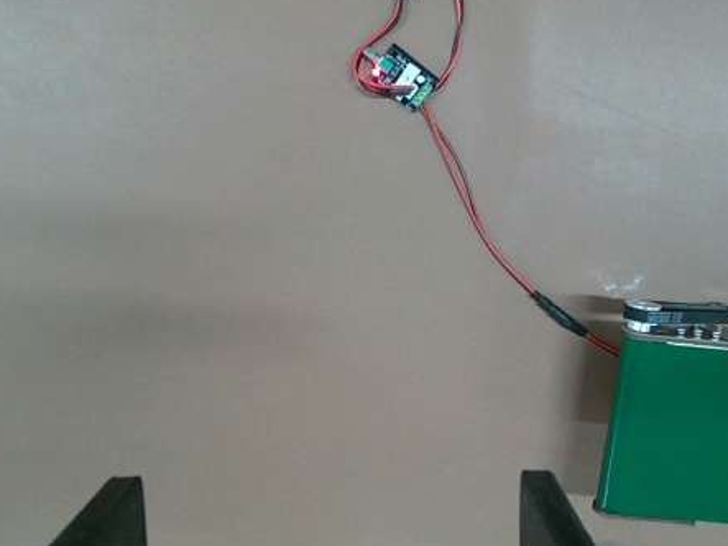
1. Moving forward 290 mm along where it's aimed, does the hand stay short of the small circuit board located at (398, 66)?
Yes.
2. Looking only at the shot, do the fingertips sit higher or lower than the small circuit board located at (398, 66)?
Lower.
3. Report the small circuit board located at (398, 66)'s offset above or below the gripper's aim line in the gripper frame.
Up: 179 mm.
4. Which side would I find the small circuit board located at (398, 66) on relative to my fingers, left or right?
Right.
